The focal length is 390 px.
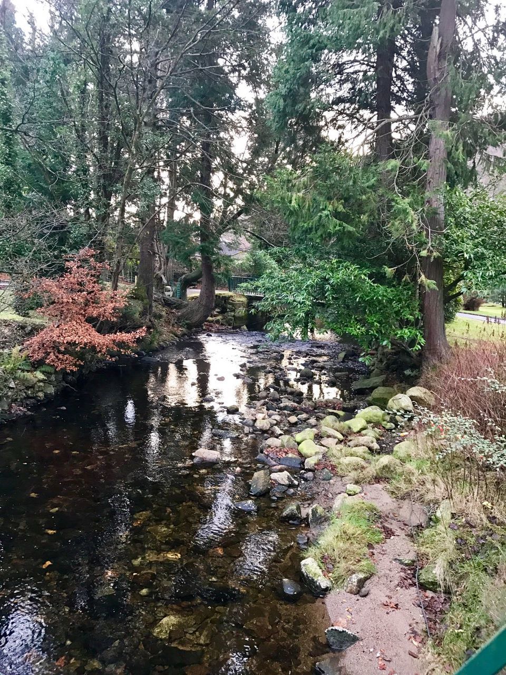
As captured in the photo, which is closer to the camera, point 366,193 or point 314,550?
point 314,550

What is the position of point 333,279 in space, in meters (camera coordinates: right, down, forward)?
(1.41, -1.02, 6.80)

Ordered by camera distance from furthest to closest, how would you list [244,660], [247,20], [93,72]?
[247,20]
[93,72]
[244,660]

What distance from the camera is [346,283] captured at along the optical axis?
6.97 meters

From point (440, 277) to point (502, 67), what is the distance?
3.91m

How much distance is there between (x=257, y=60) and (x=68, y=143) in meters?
7.19

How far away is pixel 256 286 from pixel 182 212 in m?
7.80

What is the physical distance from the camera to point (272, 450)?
6.10 metres

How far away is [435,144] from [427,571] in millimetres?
7012

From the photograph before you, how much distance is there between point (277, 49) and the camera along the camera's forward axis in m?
12.2

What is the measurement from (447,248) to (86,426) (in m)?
7.06

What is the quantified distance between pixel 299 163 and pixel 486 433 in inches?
330

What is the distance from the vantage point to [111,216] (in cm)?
1068

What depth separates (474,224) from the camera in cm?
641

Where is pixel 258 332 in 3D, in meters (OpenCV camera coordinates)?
(0.27, -0.25, 18.92)

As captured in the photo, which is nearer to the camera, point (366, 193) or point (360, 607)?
point (360, 607)

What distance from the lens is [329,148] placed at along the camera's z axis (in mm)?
7707

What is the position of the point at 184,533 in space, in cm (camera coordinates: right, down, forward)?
(-73, 209, 412)

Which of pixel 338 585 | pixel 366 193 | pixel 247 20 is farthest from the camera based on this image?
pixel 247 20

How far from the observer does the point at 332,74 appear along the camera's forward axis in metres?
8.31

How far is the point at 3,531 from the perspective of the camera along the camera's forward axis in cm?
404

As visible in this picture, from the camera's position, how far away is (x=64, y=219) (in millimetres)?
8867

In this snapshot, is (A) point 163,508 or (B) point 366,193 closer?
(A) point 163,508
